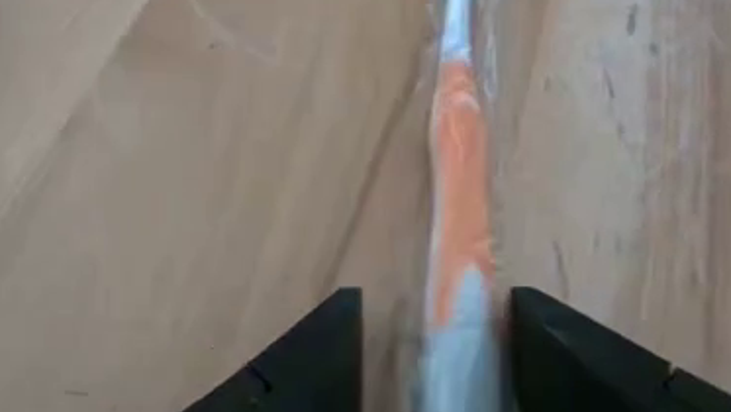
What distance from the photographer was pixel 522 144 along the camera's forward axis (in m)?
0.126

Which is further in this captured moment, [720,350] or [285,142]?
[285,142]

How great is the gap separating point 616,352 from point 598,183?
51 mm

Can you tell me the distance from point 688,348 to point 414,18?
3.46 inches

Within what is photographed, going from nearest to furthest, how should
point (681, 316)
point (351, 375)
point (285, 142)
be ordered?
point (351, 375), point (681, 316), point (285, 142)

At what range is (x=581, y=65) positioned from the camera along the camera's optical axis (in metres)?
0.135

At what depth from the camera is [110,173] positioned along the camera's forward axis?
0.417ft

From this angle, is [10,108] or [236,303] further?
[10,108]

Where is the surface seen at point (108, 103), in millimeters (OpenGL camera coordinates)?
(-55, 22, -136)

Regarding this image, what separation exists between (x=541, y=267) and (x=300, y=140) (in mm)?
53

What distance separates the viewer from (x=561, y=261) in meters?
0.114

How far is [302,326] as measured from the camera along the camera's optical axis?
86mm

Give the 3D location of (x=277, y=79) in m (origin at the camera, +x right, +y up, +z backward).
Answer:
(-0.019, 0.027, -0.137)

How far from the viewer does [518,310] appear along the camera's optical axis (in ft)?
0.320

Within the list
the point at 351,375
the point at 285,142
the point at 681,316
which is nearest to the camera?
the point at 351,375

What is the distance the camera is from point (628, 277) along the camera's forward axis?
0.112 meters

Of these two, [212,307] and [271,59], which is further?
[271,59]

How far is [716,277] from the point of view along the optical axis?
111 mm

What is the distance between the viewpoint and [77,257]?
0.119 meters

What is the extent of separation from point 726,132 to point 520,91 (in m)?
0.042

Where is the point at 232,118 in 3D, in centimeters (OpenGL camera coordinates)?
(-2.8, 1.8, -13.2)

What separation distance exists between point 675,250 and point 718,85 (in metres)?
0.041
